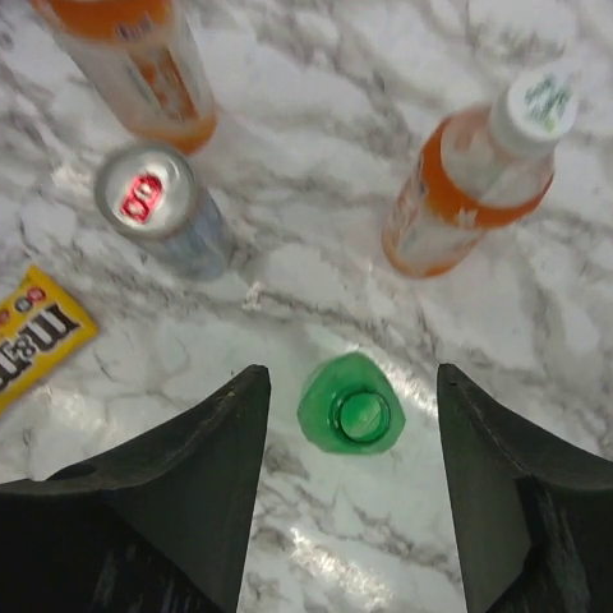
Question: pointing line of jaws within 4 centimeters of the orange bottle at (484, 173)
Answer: no

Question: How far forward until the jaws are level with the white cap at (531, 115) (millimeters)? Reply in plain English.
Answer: For the fingertips to be even with the white cap at (531, 115), the arm must advance 95 millimeters.

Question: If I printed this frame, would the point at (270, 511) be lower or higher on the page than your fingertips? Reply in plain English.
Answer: In the frame, the point at (270, 511) appears lower than the fingertips.

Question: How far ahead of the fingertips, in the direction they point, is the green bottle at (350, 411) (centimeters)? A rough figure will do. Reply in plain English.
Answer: The green bottle at (350, 411) lies ahead of the gripper tips, along the gripper axis, by 3 centimeters.

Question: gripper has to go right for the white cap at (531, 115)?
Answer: yes

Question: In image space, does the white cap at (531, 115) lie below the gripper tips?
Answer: No.

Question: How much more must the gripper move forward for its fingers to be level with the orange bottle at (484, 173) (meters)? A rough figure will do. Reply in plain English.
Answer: The axial distance from the jaws to the orange bottle at (484, 173) is 0.11 meters.

